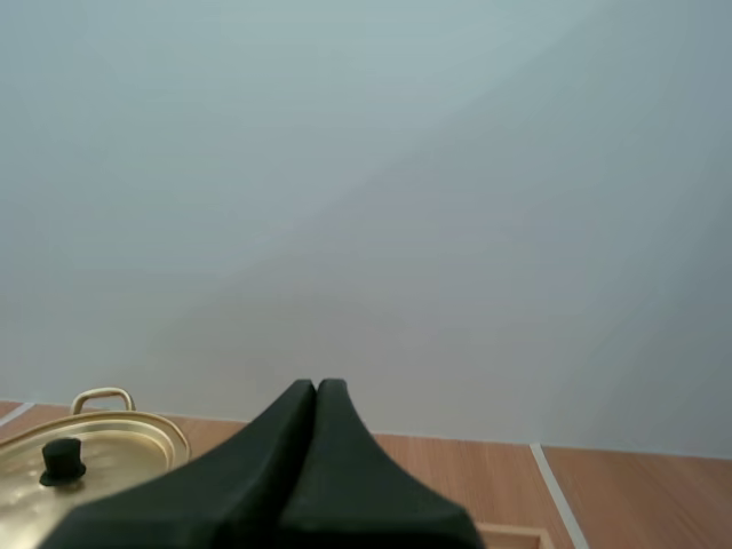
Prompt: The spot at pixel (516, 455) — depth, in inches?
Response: 19.0 inches or so.

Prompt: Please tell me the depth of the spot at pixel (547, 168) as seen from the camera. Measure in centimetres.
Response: 42.6 centimetres, roughly.

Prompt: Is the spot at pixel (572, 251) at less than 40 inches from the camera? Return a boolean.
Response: True

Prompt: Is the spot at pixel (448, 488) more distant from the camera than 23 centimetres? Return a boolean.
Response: True

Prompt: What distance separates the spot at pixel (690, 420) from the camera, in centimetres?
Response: The camera is 47.9 centimetres from the spot at pixel (690, 420).

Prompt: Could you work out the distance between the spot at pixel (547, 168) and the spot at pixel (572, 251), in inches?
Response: approx 3.4 inches

